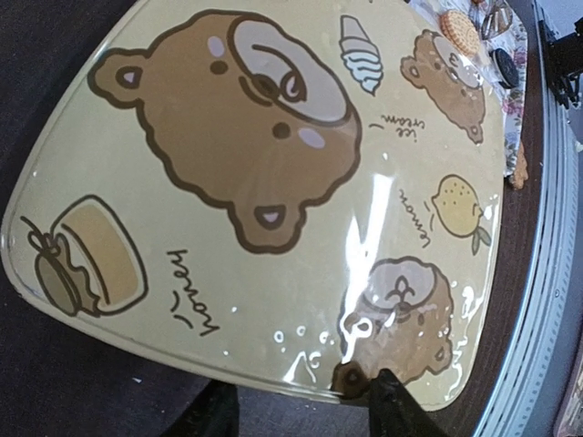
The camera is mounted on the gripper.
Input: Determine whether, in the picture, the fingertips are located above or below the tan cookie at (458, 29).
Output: below
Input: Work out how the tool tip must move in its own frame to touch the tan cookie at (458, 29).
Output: right: 0.138 meters / up: 0.161 meters / forward: 0.200 meters
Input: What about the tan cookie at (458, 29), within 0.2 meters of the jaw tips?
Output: no
